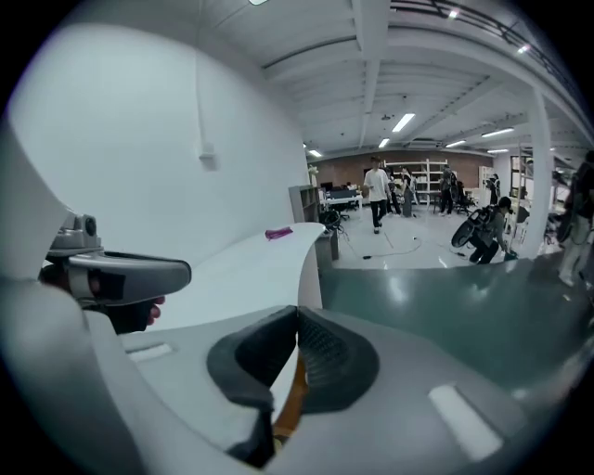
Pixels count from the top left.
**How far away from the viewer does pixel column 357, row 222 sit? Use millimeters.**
Around 4143 mm.

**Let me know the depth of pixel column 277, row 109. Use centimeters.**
Around 138.9 cm.

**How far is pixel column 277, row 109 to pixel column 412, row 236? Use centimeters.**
They're about 347.1 cm apart.

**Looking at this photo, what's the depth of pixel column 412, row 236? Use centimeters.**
Approximately 262.8 cm.

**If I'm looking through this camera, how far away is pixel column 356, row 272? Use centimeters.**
About 165.2 cm.

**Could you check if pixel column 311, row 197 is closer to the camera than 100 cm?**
no

